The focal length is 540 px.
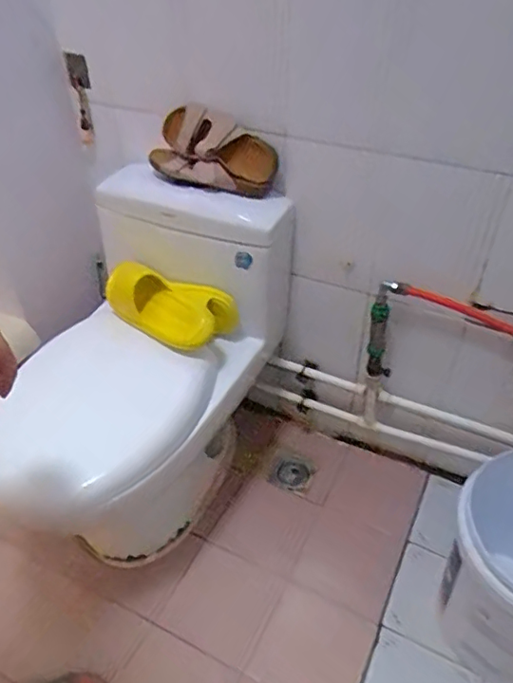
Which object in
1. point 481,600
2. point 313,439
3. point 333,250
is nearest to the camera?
point 481,600

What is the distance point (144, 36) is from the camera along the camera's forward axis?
37.62 inches

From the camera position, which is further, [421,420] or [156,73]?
[421,420]

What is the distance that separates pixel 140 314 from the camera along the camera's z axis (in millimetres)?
1014

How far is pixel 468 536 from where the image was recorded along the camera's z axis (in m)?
0.820

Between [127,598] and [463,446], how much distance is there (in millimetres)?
777

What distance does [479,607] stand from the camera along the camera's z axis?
862mm

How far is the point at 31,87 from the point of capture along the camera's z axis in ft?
3.618

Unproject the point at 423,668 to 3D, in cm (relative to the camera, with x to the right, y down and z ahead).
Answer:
(30.9, 60.6, 100.5)

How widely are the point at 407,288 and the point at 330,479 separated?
0.549m

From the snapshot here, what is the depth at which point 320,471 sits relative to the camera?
53.03 inches

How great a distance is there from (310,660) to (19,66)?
129.1 cm

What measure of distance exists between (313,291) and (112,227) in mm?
459

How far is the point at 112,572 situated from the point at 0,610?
0.722 feet

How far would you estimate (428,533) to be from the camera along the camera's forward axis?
1.187m

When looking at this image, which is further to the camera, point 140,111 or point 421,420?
point 421,420

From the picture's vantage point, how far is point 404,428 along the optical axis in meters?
1.233

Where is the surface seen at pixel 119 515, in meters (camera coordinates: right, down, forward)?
(-0.299, 0.379, 1.180)

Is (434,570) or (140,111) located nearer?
(140,111)

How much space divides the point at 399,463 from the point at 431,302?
0.470 m

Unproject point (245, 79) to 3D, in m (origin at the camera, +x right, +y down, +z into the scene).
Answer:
(-0.021, -0.495, 1.022)

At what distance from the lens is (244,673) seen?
1.001 meters

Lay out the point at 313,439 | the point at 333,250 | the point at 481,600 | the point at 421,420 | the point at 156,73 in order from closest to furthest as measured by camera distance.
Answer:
the point at 481,600 → the point at 156,73 → the point at 333,250 → the point at 421,420 → the point at 313,439
